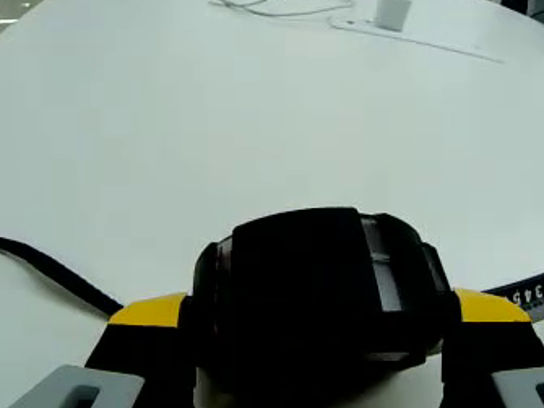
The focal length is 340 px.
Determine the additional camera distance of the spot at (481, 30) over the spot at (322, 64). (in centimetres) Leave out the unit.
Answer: 22.1
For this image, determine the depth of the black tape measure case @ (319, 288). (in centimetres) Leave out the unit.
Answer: 8.1
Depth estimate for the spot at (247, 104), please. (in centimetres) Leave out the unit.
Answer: 26.6
